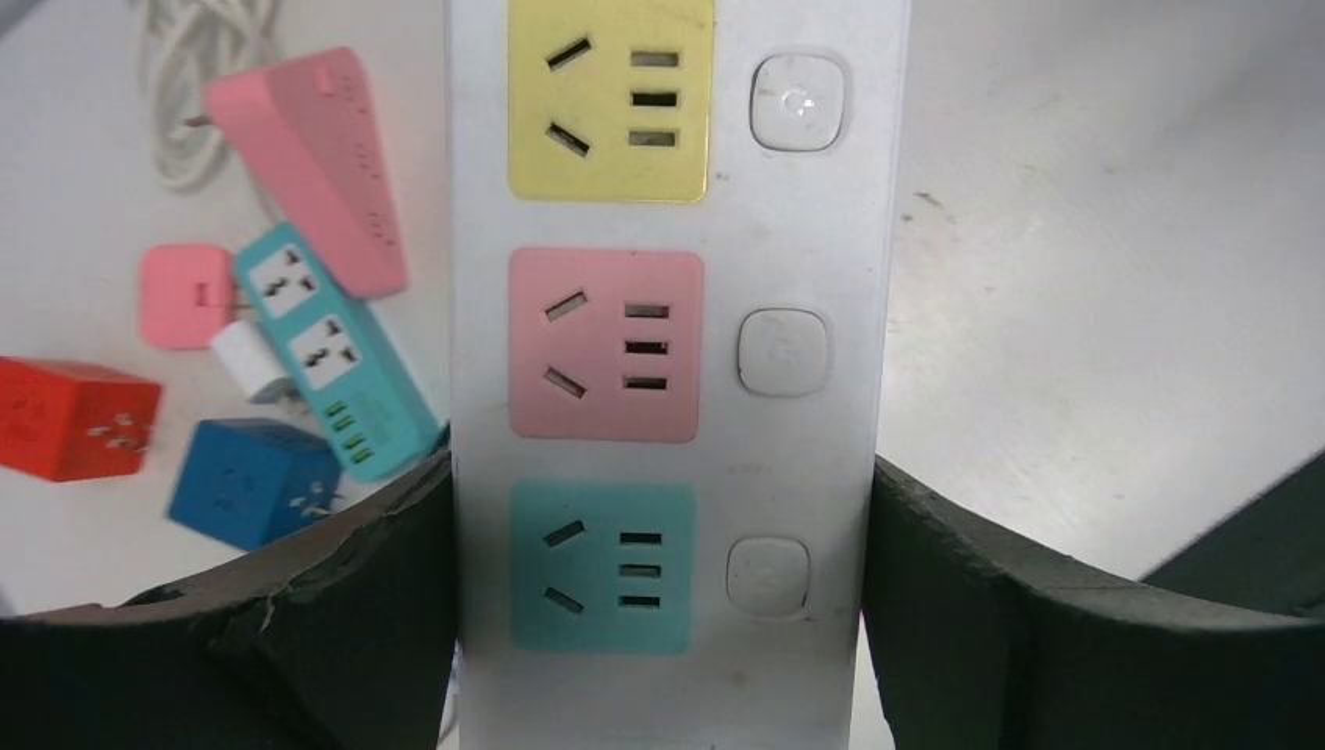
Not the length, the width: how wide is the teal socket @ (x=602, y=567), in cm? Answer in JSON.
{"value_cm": 3.5}

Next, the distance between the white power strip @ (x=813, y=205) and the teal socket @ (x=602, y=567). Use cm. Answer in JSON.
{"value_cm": 7.8}

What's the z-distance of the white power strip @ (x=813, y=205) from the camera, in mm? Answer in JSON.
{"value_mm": 120}

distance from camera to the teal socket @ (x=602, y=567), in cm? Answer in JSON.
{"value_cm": 13.1}

